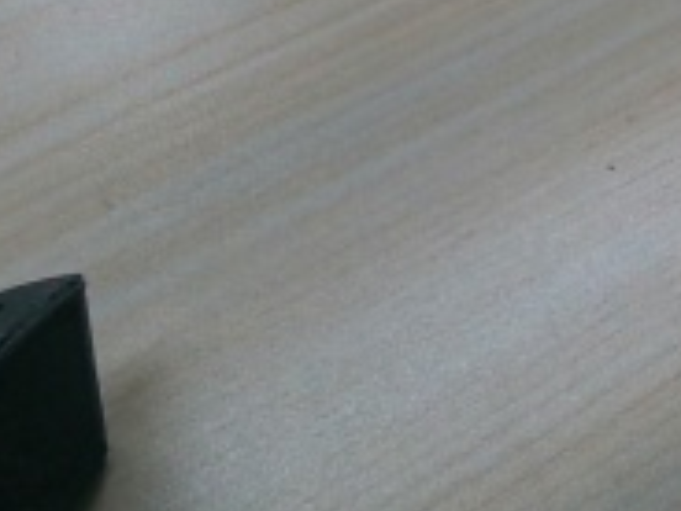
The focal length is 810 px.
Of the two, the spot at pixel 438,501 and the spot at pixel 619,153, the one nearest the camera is the spot at pixel 438,501.
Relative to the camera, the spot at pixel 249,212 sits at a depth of 13.8 centimeters.
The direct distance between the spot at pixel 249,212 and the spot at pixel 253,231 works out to 0.4 centimeters.
